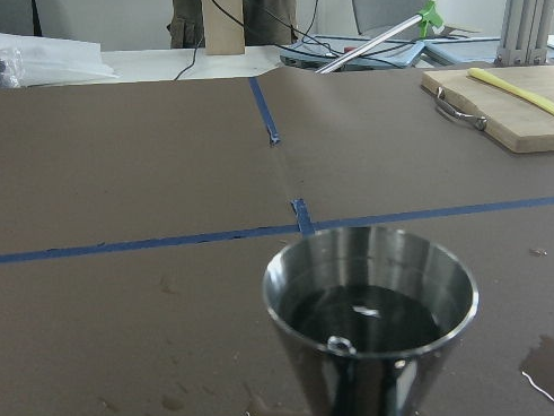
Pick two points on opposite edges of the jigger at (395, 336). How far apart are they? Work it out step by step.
Physical size ≈ 4.6 cm
Edge pixels: (280, 336), (458, 336)
Apparent size = 458 - 280 = 178 px
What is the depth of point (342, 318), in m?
0.151
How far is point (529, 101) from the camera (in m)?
0.564
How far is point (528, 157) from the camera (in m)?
0.475
